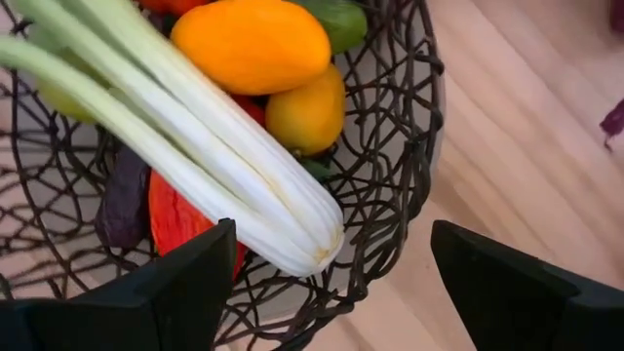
For the arm to point straight at the lemon, its up/down shift in the gripper's own frame is 2.5 cm up.
Looking down the gripper's axis, the fingertips are behind the orange pepper seen at (249, 44) by 9.5 cm.
In the wrist camera image, pointing straight at the green-white leek requires the gripper to move up.
The tool-frame vertical offset from the gripper line to the orange pepper seen at (249, 44) comes out to 6.4 cm up.
The gap from the gripper tips to the dark aubergine is around 17.6 cm.
Measured from the fingertips, the red pepper seen at (167, 209) is 12.9 cm away.
